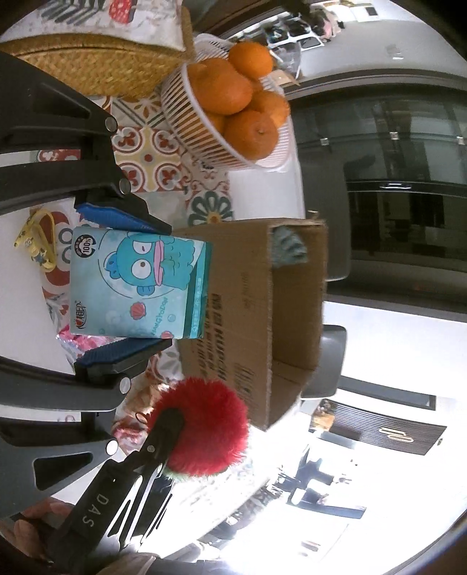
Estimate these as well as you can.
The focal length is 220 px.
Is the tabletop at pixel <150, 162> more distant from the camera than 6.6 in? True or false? True
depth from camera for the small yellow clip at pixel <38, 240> 5.8 in.
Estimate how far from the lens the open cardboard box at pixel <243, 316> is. The depth is 7.7 in.
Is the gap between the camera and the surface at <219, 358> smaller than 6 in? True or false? False
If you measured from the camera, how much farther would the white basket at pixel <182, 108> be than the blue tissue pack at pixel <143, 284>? 4.1 in farther.
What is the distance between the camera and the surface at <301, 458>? Its depth is about 99.2 in.
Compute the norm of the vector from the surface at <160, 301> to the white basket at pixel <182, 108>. Straight line: 9.6 in.
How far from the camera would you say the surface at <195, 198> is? Close to 11.6 in.
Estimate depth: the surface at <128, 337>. 3.9 in.
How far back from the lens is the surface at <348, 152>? The surface at <348, 152> sits about 41.9 in away.
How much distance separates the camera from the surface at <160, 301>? That's 4.0 in.
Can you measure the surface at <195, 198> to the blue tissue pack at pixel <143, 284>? It's about 9.2 in.
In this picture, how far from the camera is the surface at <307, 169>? About 20.2 in.
